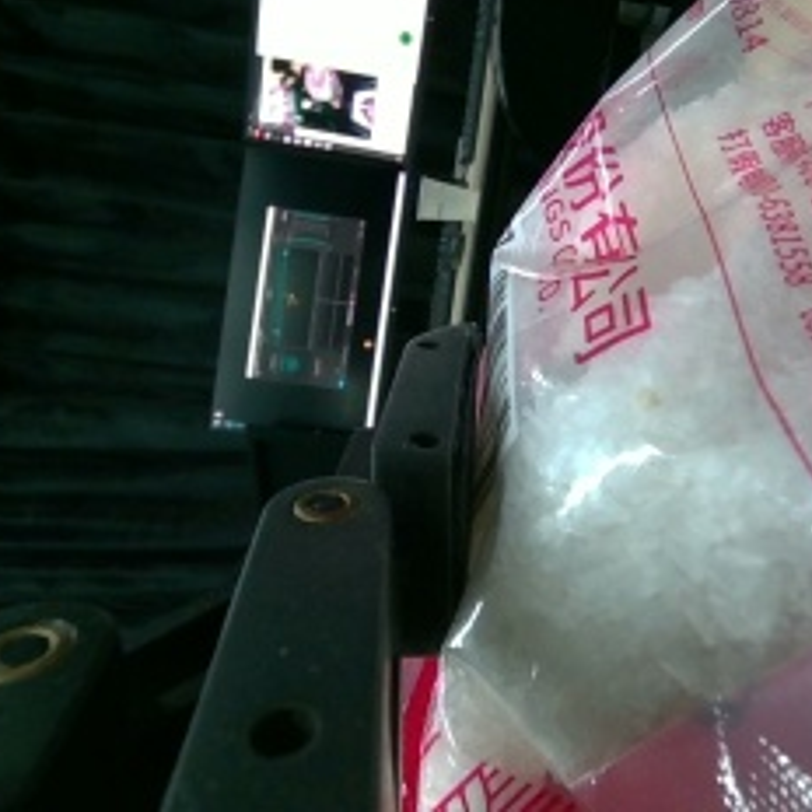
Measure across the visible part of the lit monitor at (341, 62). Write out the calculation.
Real span ≈ 35.5 cm
Edge pixels: (257, 57), (418, 67)
Apparent span = sqrt((418 - 257)^2 + (67 - 57)^2) = 161 px
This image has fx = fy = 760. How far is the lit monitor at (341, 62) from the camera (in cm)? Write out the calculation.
Depth = focal length * real span / apparent span = 760 * 35.5 / 161 = 167.6 cm
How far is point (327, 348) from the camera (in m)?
1.76
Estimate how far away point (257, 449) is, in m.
1.82
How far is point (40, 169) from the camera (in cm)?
195.3
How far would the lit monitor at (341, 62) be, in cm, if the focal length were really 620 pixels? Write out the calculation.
Depth = focal length * real span / apparent span = 620 * 35.5 / 161 = 136.7 cm
